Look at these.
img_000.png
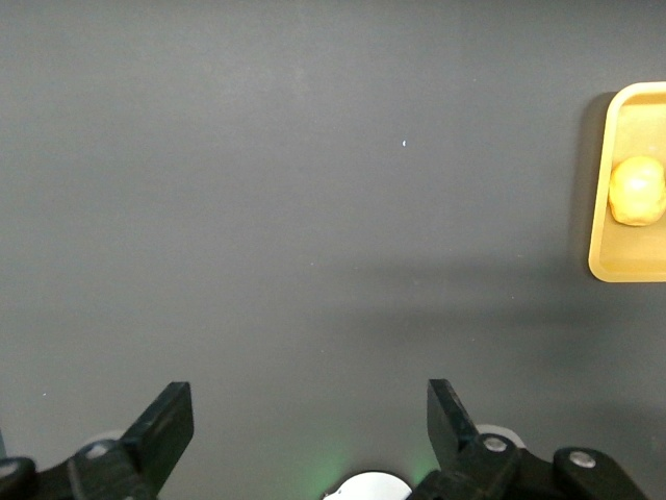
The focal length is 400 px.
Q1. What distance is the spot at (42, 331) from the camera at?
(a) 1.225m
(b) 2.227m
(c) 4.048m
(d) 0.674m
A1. d

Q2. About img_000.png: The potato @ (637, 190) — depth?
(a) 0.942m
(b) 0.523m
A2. b

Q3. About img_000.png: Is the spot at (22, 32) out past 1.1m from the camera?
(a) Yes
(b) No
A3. b

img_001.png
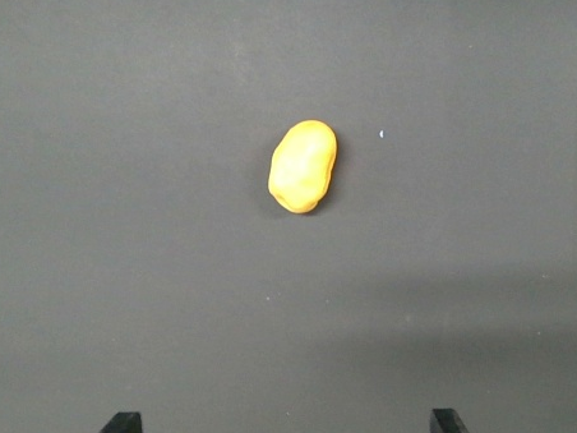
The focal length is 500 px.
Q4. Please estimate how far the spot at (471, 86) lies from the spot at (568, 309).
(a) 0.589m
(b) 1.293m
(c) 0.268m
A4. c

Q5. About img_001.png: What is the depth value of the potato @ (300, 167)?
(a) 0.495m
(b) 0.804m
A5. a

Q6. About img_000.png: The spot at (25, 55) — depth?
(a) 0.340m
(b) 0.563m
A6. b

